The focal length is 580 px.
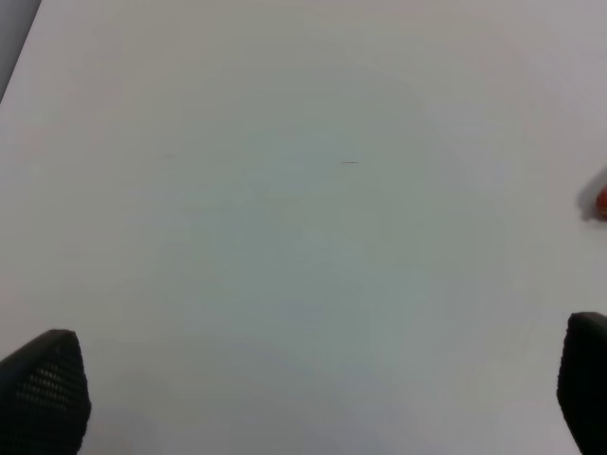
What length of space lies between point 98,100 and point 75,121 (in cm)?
2.8

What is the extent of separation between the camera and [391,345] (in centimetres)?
37.1

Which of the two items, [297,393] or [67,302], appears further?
[67,302]

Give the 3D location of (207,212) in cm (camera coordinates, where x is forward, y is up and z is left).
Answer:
(42.5, 1.2, 7.3)

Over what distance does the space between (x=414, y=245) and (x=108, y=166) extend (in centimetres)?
24.0

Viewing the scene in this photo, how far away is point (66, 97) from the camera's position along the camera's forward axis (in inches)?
19.07

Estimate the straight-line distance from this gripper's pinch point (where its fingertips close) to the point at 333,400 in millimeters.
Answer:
245

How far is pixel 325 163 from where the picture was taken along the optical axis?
0.448m

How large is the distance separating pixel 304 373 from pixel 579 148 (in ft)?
0.917

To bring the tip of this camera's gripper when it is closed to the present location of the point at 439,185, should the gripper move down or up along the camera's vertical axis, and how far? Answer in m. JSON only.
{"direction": "up", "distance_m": 0.061}

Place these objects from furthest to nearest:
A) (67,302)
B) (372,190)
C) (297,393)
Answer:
(372,190) > (67,302) > (297,393)

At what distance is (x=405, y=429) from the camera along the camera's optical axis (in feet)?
1.126

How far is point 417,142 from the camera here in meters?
0.459

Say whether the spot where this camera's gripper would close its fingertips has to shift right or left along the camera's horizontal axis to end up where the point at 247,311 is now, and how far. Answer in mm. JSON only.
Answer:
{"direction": "left", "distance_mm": 43}

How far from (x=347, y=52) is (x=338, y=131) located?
0.297 ft

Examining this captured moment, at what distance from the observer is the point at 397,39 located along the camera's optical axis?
0.521 m

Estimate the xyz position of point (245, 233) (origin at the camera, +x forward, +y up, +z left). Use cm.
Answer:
(41.5, -0.3, 4.4)

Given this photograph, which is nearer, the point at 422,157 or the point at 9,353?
the point at 9,353

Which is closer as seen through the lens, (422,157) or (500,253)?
(500,253)

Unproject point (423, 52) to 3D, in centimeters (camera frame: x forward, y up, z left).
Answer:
(51.2, 15.5, -10.3)

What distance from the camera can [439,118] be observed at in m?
0.472

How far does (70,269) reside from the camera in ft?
1.314

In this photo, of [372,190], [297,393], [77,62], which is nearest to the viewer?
[297,393]

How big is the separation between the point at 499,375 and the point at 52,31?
1.540 feet

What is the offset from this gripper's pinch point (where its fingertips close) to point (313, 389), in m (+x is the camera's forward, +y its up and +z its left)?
(0.236, -0.071, -0.001)

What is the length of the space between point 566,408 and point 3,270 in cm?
38.4

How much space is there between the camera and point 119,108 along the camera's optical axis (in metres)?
0.478
